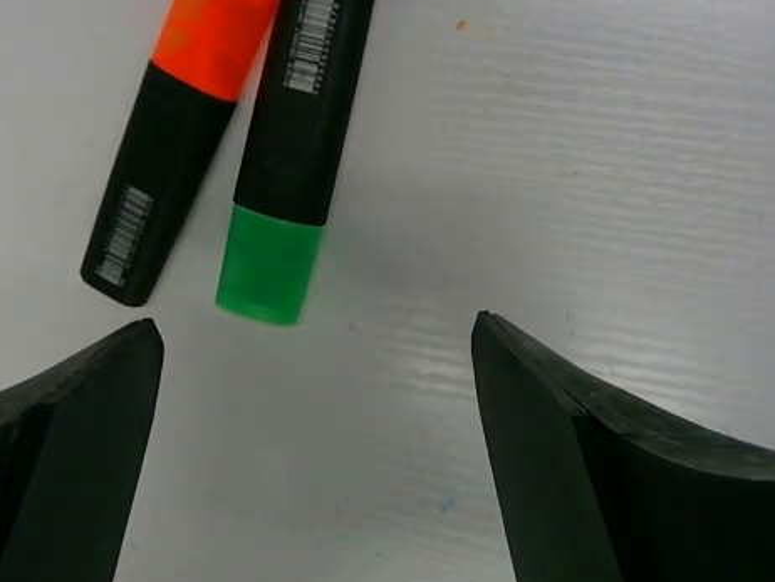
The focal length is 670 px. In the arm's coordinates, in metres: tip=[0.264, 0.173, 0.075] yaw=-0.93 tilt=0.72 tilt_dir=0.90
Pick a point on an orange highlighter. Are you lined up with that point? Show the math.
Orange highlighter: at (222, 10)
Where the gripper would land if lowered vertically: (359, 279)
Error right in the picture ≈ -0.033 m
Error up in the picture ≈ 0.076 m
Picture right, in the arm's axes = (cos(yaw), sin(yaw)) = (cos(-0.93), sin(-0.93)) = (0.598, -0.802)
Picture up, in the arm's axes = (-sin(yaw), cos(yaw)) = (0.802, 0.598)
Move = error right × picture right + error up × picture up = -0.033 × (0.598, -0.802) + 0.076 × (0.802, 0.598) = (0.041, 0.072) m
Goal = tip + move = (0.264, 0.173) + (0.041, 0.072) = (0.305, 0.245) m
Distance to move = √(0.041² + 0.072²) = 0.083 m
Lined up (within 0.02 m)? 0.083 ≥ 0.02, so no
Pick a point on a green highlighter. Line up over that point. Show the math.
Green highlighter: at (314, 56)
Where the gripper would land if lowered vertically: (359, 279)
Error right in the picture ≈ -0.009 m
Error up in the picture ≈ 0.064 m
Picture right, in the arm's axes = (cos(yaw), sin(yaw)) = (cos(-0.93), sin(-0.93)) = (0.598, -0.802)
Picture up, in the arm's axes = (-sin(yaw), cos(yaw)) = (0.802, 0.598)
Move = error right × picture right + error up × picture up = -0.009 × (0.598, -0.802) + 0.064 × (0.802, 0.598) = (0.046, 0.045) m
Goal = tip + move = (0.264, 0.173) + (0.046, 0.045) = (0.310, 0.218) m
Distance to move = √(0.046² + 0.045²) = 0.064 m
Lined up before the move (within 0.02 m)? 0.064 ≥ 0.02, so no
